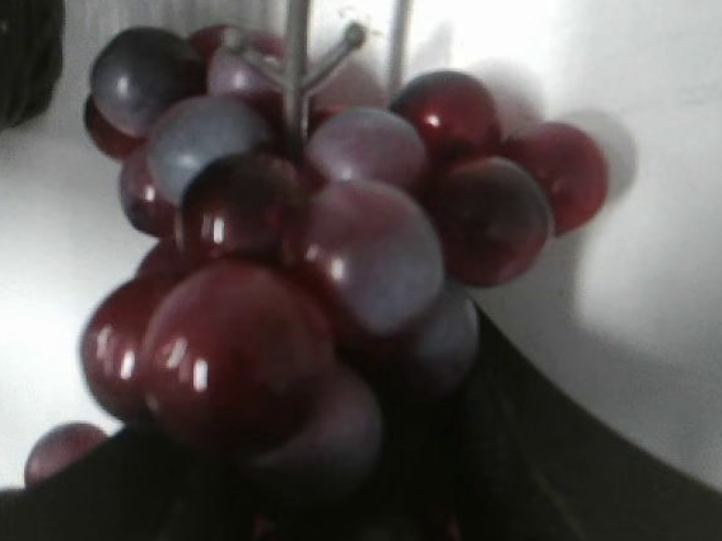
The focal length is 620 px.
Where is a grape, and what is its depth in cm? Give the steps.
Location: (147, 70)
Edge pixels: (98, 107), (187, 44)
Size in the image = √((187 - 98)² + (107 - 44)²) = 109 px
True size ≈ 1.9 cm
Distance from the camera = focal length × true size / size in the image = 620 × 1.9 / 109 = 10.8 cm
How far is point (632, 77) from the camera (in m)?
0.097
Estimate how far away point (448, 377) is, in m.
0.088
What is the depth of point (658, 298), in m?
0.105
